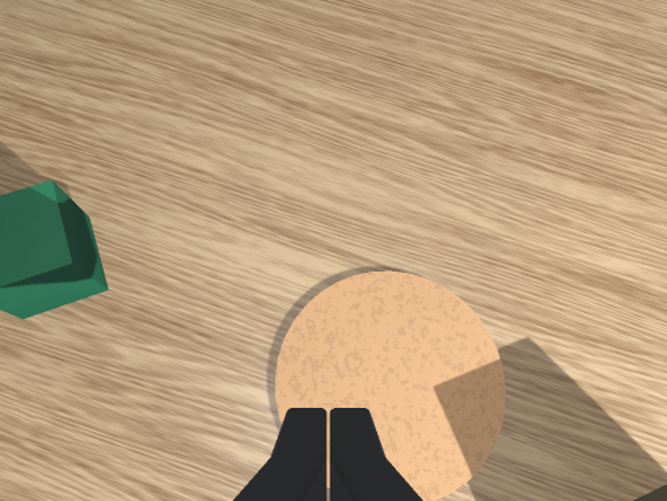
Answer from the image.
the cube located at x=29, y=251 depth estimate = 21 cm
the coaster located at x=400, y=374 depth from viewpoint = 23 cm
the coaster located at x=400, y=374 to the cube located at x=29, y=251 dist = 16 cm
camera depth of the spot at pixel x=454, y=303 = 24 cm
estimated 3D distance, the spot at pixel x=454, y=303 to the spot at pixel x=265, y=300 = 9 cm
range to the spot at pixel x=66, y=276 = 21 cm
